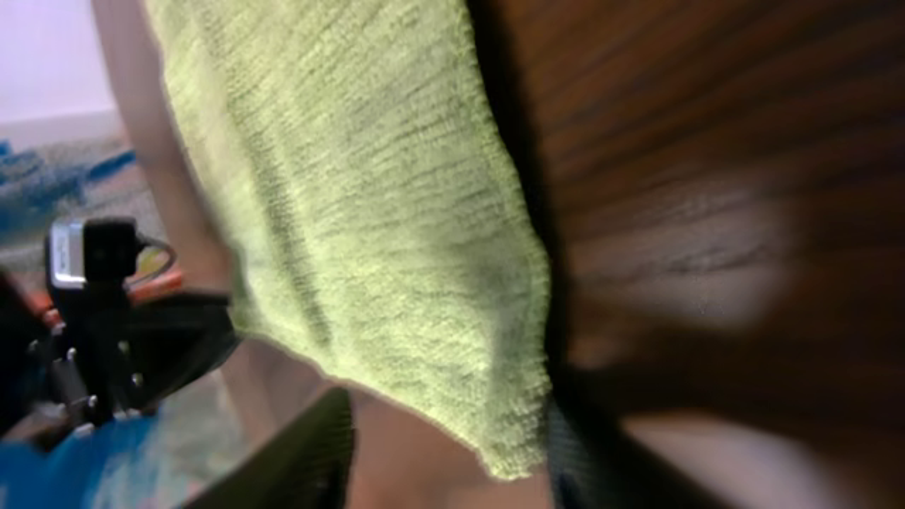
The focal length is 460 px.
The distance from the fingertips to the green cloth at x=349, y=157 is 0.072 meters.
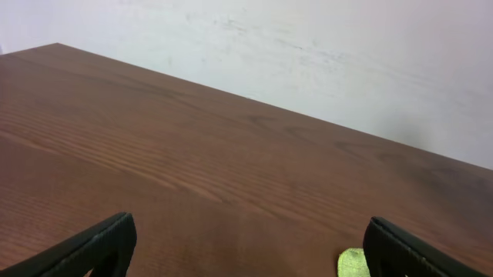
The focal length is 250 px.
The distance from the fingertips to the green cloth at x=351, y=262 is 0.258 meters.
